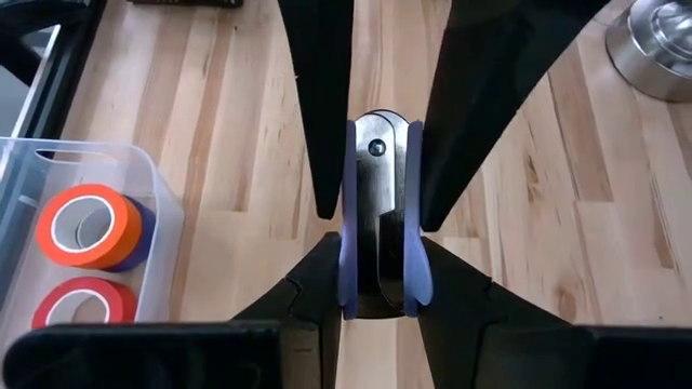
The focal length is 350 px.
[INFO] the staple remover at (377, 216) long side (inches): 2.2
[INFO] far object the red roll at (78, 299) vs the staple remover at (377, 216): red roll
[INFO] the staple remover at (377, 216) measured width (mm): 20
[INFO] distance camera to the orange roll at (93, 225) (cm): 26.5
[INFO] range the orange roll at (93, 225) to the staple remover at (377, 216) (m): 0.266
